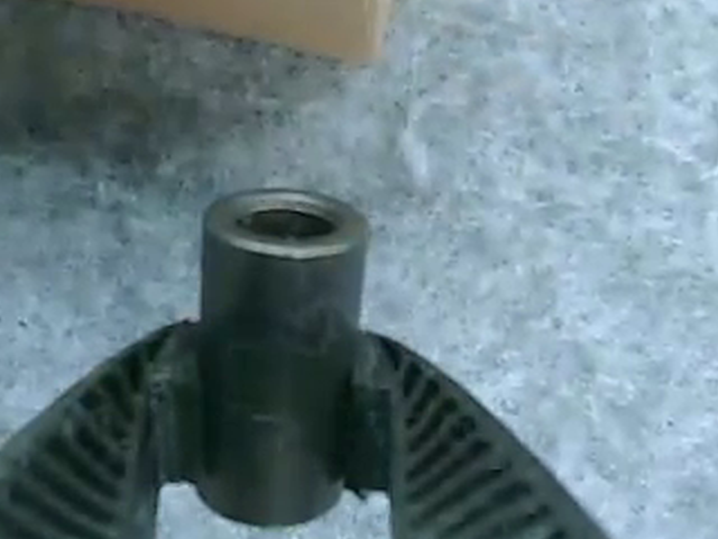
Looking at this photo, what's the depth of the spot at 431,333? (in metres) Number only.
0.174
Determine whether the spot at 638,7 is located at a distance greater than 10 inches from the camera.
Nope
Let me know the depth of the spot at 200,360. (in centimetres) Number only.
11.8
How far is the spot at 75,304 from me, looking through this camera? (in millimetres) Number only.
176
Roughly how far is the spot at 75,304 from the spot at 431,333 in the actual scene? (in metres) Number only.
0.062
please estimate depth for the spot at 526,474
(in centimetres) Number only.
10.1
